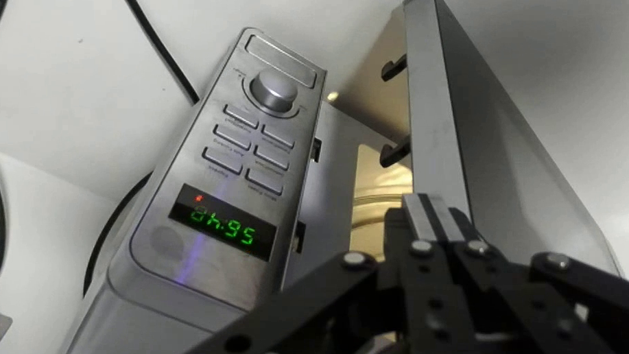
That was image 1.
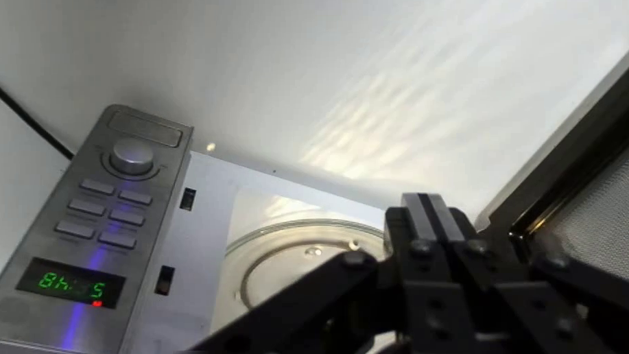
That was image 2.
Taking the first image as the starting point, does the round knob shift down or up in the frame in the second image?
down
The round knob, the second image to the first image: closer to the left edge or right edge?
right edge
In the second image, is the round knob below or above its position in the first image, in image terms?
below
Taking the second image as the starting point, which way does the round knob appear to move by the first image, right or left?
right
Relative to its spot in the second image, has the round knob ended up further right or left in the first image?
right
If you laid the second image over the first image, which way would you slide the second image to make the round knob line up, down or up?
up
